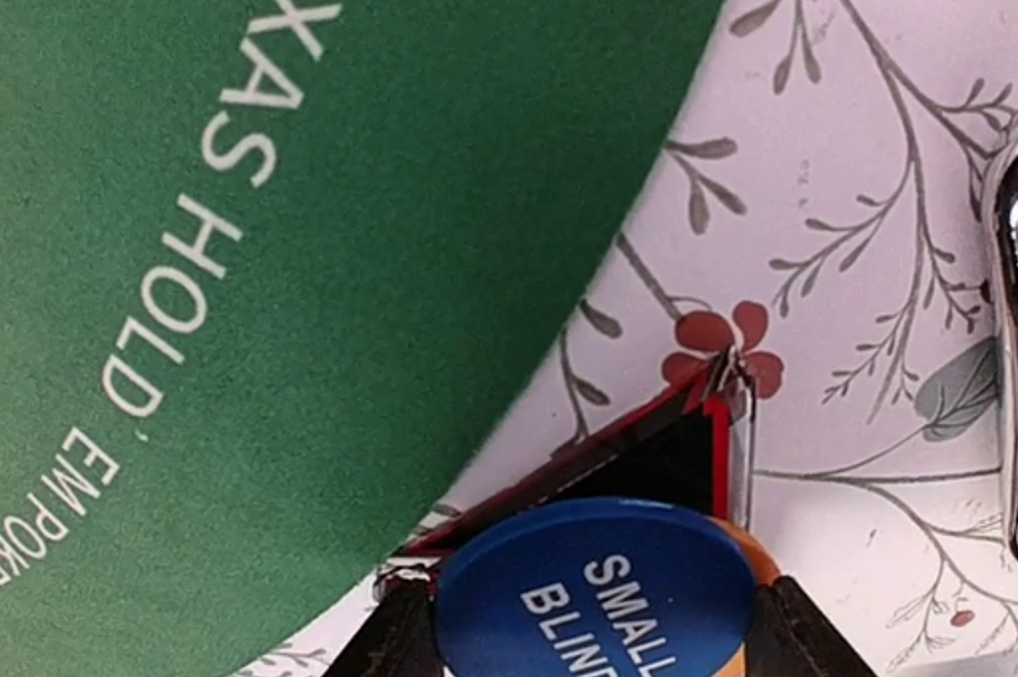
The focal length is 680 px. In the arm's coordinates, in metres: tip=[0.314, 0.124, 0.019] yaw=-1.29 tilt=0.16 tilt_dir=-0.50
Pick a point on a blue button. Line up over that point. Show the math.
Blue button: pixel (590, 608)
Going straight down, the gripper lands at: (596, 614)
Error right in the picture ≈ -0.002 m
Error up in the picture ≈ 0.005 m
Picture right, in the arm's axes = (cos(yaw), sin(yaw)) = (cos(-1.29), sin(-1.29)) = (0.277, -0.961)
Picture up, in the arm's axes = (-sin(yaw), cos(yaw)) = (0.961, 0.277)
Move = error right × picture right + error up × picture up = -0.002 × (0.277, -0.961) + 0.005 × (0.961, 0.277) = (0.004, 0.003) m
New position = tip + move = (0.314, 0.124) + (0.004, 0.003) = (0.318, 0.127) m
Length of the move = √(0.004² + 0.003²) = 0.005 m
Lined up before moving (within 0.02 m)? 0.005 < 0.02, so yes
